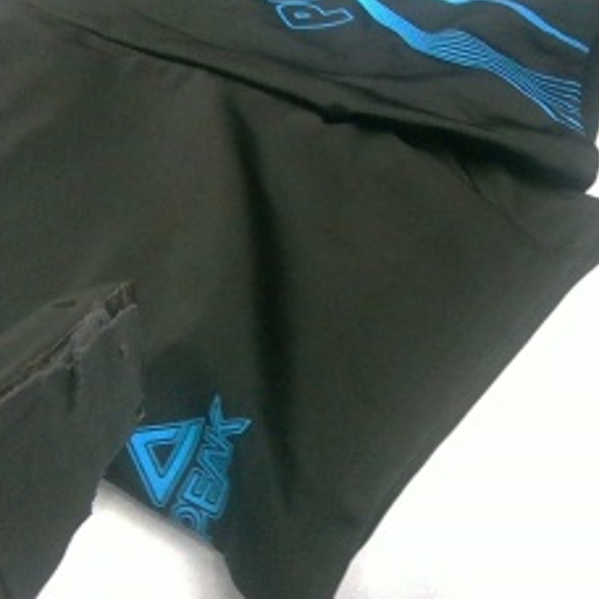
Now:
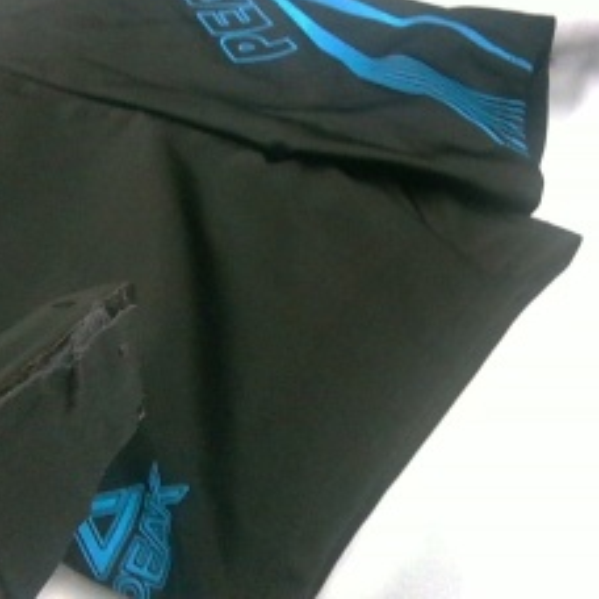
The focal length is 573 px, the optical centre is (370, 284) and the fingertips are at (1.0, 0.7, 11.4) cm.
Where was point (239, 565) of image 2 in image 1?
[297, 502]
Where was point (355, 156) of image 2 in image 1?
[413, 122]
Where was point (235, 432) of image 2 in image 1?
[293, 376]
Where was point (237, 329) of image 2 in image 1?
[294, 281]
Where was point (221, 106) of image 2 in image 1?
[279, 68]
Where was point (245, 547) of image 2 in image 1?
[303, 485]
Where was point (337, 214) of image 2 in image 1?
[393, 177]
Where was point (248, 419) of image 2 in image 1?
[305, 366]
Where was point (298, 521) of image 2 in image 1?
[355, 464]
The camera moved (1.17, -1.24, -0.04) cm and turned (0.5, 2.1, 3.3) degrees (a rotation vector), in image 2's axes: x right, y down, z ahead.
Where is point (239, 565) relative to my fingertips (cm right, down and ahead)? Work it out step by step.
Match in image 1: (297, 502)
Lens distortion: small
With the camera's turn undone = (297, 502) rotated by (-0.5, -2.1, -3.3) degrees = (288, 513)
Disparity in y = 513 - 565 = -52 px
Pixels from centre = 513 - 284 = 229 px
Depth = (focal length * move down - pixels from centre * move ahead) / disparity = (573 * (-1.24) - 229 * (-0.04)) / (-52) = (-710.52 - (-9.16)) / (-52) = -701.36 / (-52) = 13.5 cm
Right of the camera = (x - centre x) * depth / focal length = (239 - 370) * 13.5 / 573 = -3.1 cm
Down from the camera = (y - centre y) * depth / focal length = (565 - 284) * 13.5 / 573 = 6.6 cm
Offset = (right, down, depth) - fingertips = (-3.1, 6.6, 13.5) - (1.0, 0.7, 11.4) = (-4.1, 5.9, 2.1) cm
Between the fingers? no
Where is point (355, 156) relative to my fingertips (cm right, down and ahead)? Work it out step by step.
Match in image 1: (413, 122)
Lens distortion: small
With the camera's turn undone = (413, 122) rotated by (-0.5, -2.1, -3.3) degrees = (383, 126)
Disparity in y = 126 - 156 = -30 px
Pixels from centre = 126 - 284 = -158 px
Depth = (focal length * move down - pixels from centre * move ahead) / disparity = (573 * (-1.24) - (-158) * (-0.04)) / (-30) = (-710.52 - 6.32) / (-30) = -716.84 / (-30) = 23.9 cm
Right of the camera = (x - centre x) * depth / focal length = (355 - 370) * 23.9 / 573 = -0.6 cm
Down from the camera = (y - centre y) * depth / focal length = (156 - 284) * 23.9 / 573 = -5.3 cm
Offset = (right, down, depth) - fingertips = (-0.6, -5.3, 23.9) - (1.0, 0.7, 11.4) = (-1.6, -6.0, 12.5) cm
Between the fingers? no
